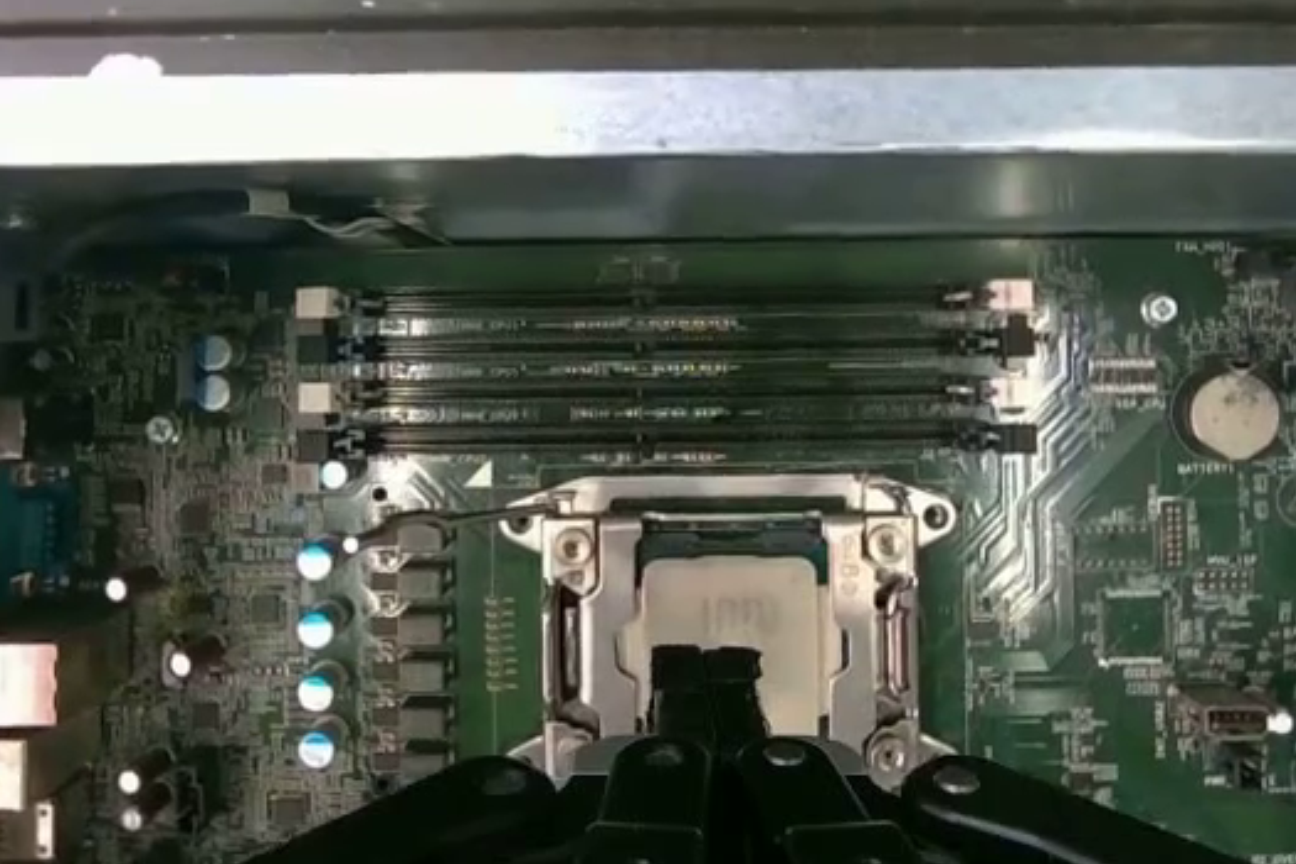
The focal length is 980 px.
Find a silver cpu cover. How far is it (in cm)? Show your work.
Position in the image: (788, 566)
Opposite edges: (543, 619), (914, 630)
Span in pixels = sqrt((914 - 543)**2 + (630 - 619)**2) = 371 px
Real span ~ 8.1 cm
Distance from the camera = focal length * real span / span in pixels = 980 * 8.1 / 371 = 21.4 cm
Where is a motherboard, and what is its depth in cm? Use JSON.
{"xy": [294, 472], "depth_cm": 22.1}
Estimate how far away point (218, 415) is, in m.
0.223
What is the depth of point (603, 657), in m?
0.213
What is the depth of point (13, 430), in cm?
19.9
